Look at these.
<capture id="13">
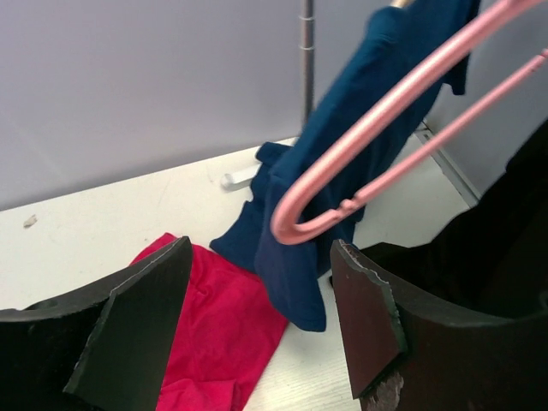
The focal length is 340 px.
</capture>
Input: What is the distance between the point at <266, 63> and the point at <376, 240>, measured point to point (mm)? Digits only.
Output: 378
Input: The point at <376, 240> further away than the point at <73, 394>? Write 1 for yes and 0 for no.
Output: 1
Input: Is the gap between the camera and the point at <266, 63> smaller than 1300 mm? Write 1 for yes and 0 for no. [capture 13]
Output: 1
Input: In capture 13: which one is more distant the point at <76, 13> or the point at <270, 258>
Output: point at <76, 13>
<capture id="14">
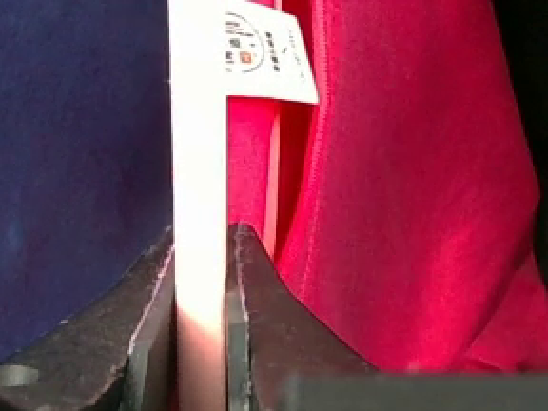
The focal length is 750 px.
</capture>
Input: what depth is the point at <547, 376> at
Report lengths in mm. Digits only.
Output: 36
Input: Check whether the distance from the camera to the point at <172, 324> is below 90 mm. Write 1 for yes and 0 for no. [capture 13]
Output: 0
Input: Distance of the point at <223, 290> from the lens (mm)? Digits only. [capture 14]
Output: 110
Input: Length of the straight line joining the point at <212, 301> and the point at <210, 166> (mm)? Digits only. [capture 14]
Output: 20
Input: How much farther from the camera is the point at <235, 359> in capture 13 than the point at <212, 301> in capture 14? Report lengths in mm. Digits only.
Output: 379
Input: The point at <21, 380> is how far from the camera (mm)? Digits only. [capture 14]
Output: 72
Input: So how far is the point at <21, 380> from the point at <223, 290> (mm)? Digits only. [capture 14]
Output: 42
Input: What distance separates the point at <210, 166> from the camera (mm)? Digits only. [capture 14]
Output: 111
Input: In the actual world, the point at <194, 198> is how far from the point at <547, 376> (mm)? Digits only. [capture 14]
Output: 78
